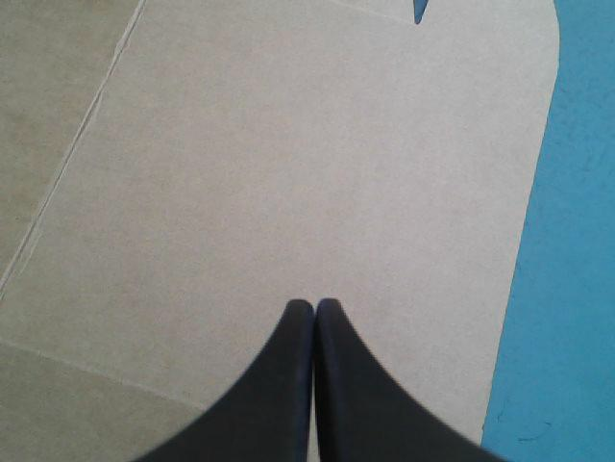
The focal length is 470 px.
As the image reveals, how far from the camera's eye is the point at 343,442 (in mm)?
63

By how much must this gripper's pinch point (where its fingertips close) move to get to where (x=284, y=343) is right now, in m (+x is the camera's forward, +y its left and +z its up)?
(-0.028, 0.006, 0.005)

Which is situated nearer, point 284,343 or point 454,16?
point 284,343

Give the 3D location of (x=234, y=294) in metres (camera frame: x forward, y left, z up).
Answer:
(0.282, 0.043, -0.051)

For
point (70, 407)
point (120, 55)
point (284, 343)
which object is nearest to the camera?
point (284, 343)

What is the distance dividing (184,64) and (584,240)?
0.929 ft

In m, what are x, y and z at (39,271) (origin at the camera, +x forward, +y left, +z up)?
(0.279, 0.155, -0.037)

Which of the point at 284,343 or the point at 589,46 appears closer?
the point at 284,343

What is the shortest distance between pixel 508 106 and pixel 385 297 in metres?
0.16

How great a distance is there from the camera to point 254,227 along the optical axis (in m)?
0.29

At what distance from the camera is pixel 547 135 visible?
32.0 centimetres

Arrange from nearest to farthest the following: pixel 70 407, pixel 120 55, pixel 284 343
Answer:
pixel 284 343 < pixel 70 407 < pixel 120 55

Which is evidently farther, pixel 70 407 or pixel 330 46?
pixel 330 46

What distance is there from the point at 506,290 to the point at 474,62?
15.7 cm

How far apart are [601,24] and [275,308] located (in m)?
0.31

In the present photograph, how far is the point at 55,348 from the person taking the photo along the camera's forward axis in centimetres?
26.8

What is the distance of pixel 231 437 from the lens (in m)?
0.06

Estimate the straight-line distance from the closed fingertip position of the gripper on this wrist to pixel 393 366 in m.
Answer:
0.17

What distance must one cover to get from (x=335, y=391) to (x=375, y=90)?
271 millimetres

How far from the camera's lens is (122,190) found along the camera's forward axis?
0.29 meters

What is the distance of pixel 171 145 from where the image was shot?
0.30m

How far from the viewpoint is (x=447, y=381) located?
275mm

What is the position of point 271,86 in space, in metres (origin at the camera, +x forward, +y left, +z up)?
(0.320, 0.024, 0.082)

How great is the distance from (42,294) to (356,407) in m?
0.26

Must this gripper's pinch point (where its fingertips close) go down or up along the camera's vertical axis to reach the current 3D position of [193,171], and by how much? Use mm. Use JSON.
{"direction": "up", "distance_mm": 55}

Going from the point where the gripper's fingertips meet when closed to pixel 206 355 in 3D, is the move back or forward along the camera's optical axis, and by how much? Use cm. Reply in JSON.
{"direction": "forward", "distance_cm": 14.9}

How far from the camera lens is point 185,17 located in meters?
0.33
